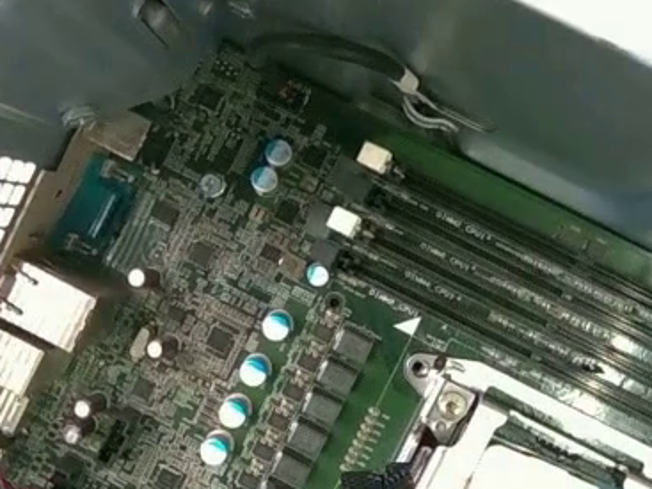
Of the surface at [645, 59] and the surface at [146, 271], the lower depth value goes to the surface at [645, 59].
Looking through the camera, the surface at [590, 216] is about twenty centimetres away.
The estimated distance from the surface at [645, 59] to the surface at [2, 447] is twenty centimetres.
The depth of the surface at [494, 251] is twenty-one centimetres.
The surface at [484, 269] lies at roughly twenty-one centimetres from the camera.
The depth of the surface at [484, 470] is twenty-one centimetres.
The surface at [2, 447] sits twenty centimetres from the camera.
